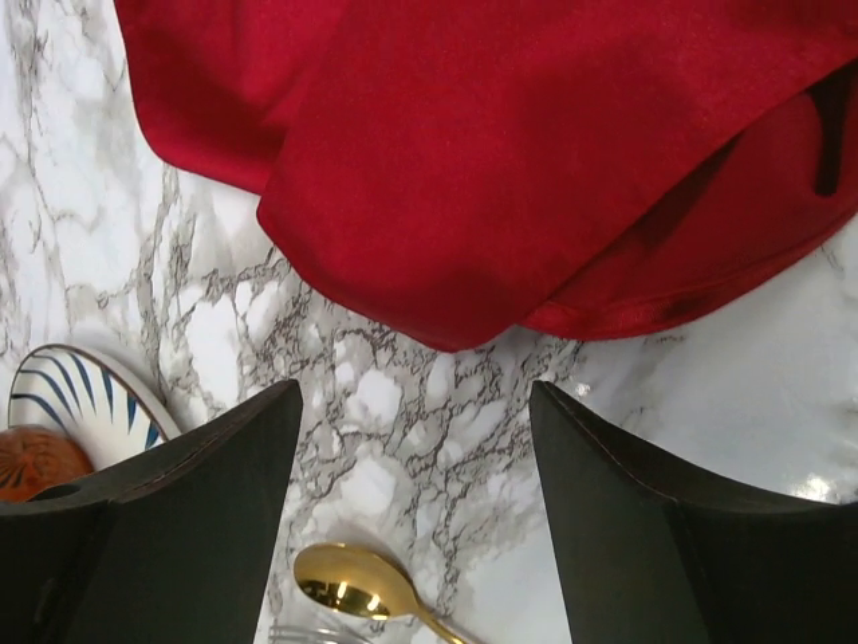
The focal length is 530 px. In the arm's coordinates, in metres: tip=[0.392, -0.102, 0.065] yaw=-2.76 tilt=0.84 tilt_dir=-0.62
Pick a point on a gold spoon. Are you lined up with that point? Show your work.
Gold spoon: pixel (351, 581)
Going straight down, the gripper lands at: (480, 359)
Error right in the picture: about -0.051 m
Error up in the picture: about -0.099 m
Picture right, in the arm's axes = (cos(yaw), sin(yaw)) = (cos(-2.76), sin(-2.76)) = (-0.928, -0.372)
Picture up, in the arm's axes = (-sin(yaw), cos(yaw)) = (0.372, -0.928)
Move = error right * picture right + error up * picture up = -0.051 * (-0.928, -0.372) + (-0.099) * (0.372, -0.928) = (0.011, 0.111) m
New position = tip + move = (0.392, -0.102) + (0.011, 0.111) = (0.403, 0.009) m
Length of the move = sqrt(0.011^2 + 0.111^2) = 0.112 m
Lined up (within 0.02 m)? 0.112 >= 0.02, so no
